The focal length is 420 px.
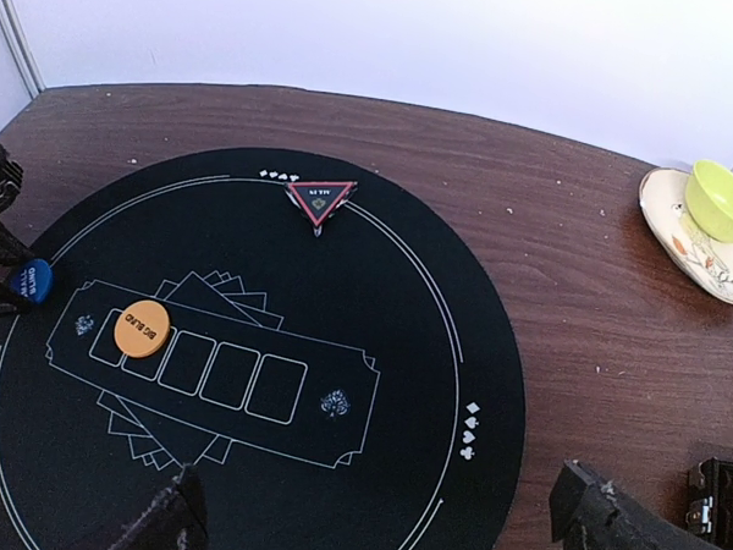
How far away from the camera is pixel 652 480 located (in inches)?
9.19

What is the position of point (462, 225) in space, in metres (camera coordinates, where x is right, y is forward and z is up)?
(0.087, 0.369, 0.045)

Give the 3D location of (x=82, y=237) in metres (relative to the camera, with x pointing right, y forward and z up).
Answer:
(-0.281, 0.344, 0.037)

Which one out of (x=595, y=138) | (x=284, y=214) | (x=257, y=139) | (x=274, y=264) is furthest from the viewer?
(x=595, y=138)

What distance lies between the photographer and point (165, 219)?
35.9cm

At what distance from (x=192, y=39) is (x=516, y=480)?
2.011ft

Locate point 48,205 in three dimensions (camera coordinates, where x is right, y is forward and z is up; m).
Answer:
(-0.363, 0.373, 0.078)

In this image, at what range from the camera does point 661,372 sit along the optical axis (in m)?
0.286

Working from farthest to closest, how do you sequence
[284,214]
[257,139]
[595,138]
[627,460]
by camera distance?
[595,138]
[257,139]
[284,214]
[627,460]

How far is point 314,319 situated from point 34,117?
60.1 cm

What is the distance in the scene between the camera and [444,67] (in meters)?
0.448

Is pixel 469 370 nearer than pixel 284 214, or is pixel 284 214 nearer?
pixel 469 370

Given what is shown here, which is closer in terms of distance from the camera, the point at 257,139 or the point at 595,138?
the point at 257,139

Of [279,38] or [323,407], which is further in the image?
[279,38]

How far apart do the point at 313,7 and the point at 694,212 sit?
501 millimetres

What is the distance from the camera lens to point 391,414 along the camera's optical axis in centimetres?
26.6

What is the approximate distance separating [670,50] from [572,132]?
17.2cm

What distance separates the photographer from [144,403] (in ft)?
0.848

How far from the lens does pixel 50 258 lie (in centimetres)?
32.8

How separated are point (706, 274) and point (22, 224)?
0.752 m

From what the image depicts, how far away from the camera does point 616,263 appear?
0.352 metres

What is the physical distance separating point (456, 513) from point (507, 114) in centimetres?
44.8

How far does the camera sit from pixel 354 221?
0.362m
